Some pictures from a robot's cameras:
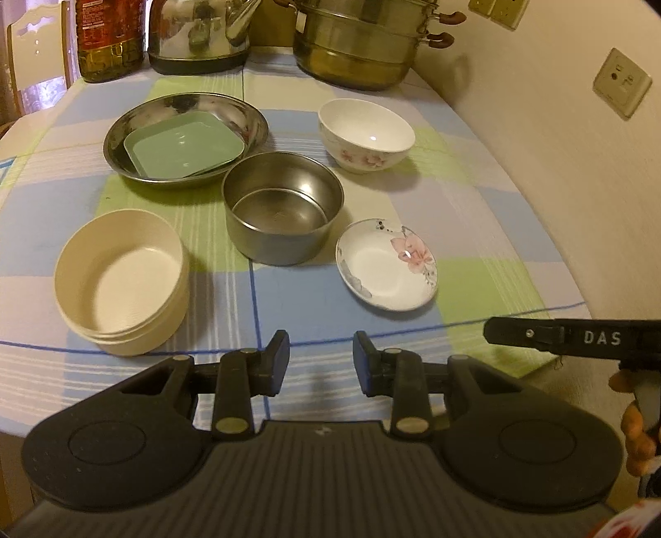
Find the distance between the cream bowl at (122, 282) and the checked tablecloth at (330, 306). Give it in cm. 19.4 centimetres
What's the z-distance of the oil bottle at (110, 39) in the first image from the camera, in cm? 36.4 centimetres
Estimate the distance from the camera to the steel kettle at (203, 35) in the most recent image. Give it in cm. 42.9 centimetres
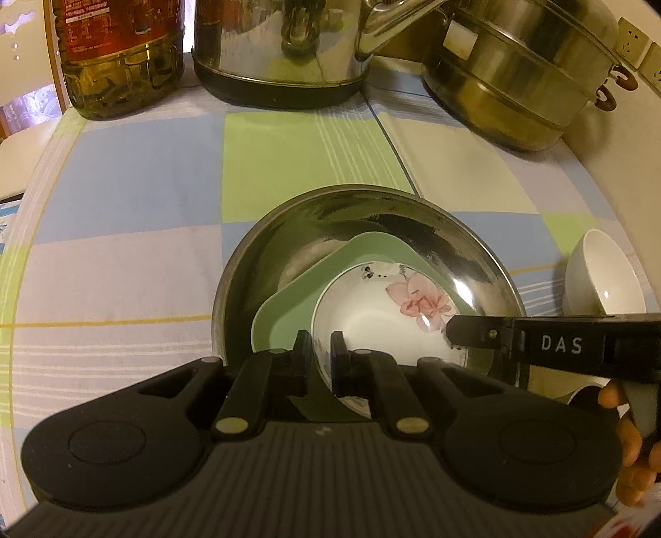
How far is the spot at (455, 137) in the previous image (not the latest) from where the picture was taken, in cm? 52.5 centimetres
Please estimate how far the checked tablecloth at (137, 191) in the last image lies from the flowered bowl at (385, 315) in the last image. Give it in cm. 21.9 centimetres
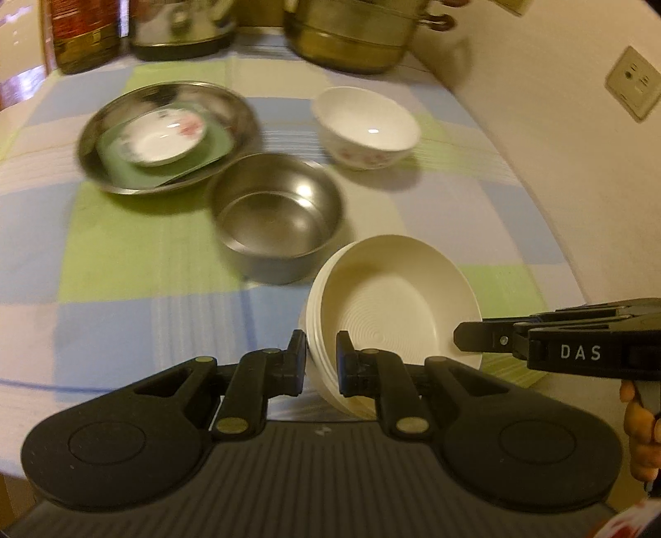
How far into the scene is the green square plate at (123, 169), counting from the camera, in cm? 27.9 centimetres
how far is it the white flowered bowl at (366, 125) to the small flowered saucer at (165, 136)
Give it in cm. 24.9 centimetres
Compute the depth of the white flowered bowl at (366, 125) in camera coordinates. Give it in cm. 35.4 centimetres
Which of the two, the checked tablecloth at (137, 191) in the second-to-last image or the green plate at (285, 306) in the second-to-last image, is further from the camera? the checked tablecloth
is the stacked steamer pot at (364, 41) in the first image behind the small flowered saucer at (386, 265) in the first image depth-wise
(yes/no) yes
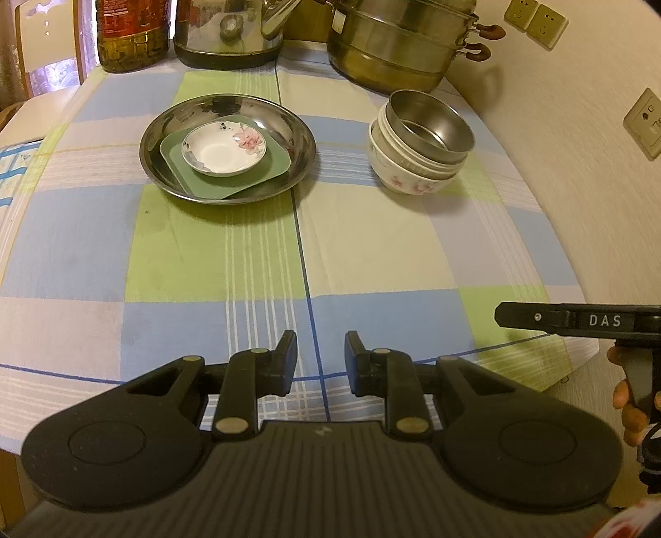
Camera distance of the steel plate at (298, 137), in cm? 38.0 centimetres
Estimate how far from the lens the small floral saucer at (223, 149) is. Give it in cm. 36.0 centimetres
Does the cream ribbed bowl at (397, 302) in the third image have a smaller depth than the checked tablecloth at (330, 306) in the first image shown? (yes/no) yes
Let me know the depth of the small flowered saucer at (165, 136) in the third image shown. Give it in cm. 31.7 centimetres
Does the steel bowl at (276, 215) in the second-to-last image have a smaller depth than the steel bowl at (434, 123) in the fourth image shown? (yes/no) yes
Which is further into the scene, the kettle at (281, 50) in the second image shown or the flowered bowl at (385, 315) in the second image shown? the kettle
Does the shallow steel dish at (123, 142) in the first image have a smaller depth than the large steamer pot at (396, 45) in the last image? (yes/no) yes
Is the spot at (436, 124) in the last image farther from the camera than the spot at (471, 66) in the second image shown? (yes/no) yes
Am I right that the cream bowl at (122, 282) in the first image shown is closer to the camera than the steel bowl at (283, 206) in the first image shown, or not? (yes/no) yes
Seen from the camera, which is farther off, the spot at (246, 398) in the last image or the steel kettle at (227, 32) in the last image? the steel kettle at (227, 32) in the last image
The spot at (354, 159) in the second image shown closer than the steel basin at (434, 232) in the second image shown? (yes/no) no
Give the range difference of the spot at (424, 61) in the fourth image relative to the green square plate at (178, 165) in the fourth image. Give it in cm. 12.9 centimetres
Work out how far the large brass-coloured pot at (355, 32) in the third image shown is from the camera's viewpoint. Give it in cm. 40.9 centimetres
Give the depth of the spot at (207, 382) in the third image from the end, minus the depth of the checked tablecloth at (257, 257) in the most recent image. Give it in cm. -22.5 centimetres
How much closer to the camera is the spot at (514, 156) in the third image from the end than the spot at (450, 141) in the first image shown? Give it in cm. 14.6 centimetres
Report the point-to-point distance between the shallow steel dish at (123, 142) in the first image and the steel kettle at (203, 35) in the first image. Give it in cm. 29.2 centimetres
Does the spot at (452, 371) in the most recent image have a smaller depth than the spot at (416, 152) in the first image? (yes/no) yes
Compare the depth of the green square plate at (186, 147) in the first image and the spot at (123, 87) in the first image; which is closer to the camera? the green square plate at (186, 147) in the first image
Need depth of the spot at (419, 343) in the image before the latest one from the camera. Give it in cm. 19.4 centimetres
